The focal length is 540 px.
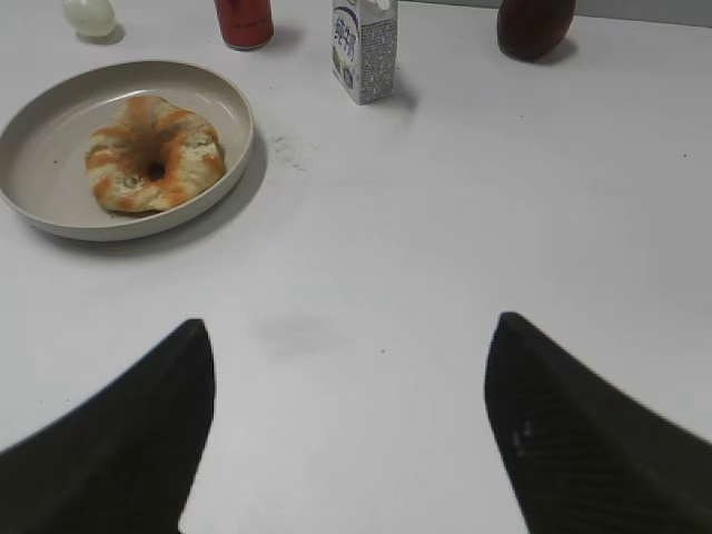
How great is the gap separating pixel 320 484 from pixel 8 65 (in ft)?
1.790

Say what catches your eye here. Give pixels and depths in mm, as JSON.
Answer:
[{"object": "plate", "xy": [45, 124], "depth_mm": 479}, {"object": "croissant", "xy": [154, 151], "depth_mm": 451}]

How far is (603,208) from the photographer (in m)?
0.416

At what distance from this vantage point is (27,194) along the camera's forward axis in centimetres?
43.8

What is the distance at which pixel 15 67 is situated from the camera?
1.880ft

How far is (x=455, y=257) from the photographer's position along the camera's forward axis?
39.5cm

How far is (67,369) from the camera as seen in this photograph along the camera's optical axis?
1.174 ft

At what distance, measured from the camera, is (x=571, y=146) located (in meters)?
0.460

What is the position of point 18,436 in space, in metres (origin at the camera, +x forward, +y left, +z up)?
(0.329, 0.204, -0.114)

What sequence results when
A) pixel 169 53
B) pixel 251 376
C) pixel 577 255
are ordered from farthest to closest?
pixel 169 53
pixel 577 255
pixel 251 376

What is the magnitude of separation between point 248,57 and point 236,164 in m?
0.186

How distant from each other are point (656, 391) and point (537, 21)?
13.54 inches

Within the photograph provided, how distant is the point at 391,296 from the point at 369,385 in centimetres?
6.6

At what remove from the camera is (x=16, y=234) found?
1.408ft

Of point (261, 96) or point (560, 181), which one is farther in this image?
point (261, 96)

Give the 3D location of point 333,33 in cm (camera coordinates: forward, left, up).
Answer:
(54.7, 2.5, 21.2)

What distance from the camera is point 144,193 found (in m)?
0.419

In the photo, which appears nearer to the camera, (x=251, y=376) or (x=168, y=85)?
(x=251, y=376)
